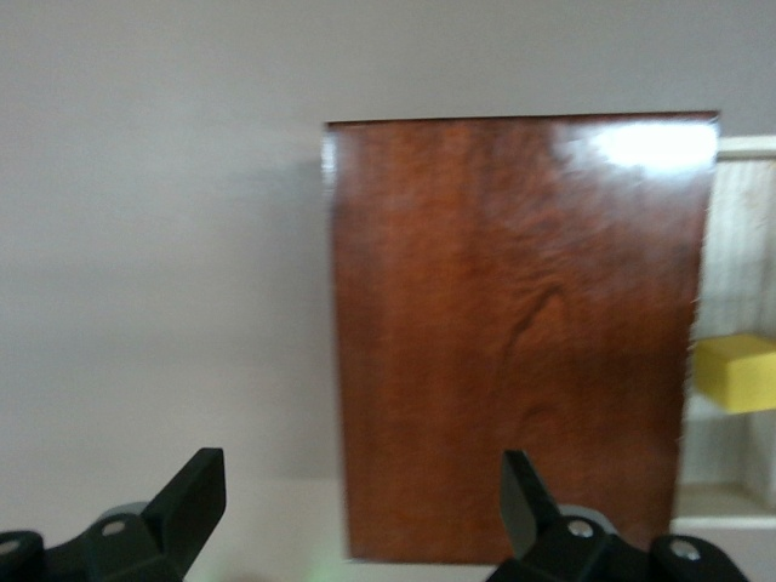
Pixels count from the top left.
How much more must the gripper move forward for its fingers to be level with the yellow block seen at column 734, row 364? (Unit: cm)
21.1

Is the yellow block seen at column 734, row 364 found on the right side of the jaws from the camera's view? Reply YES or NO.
YES

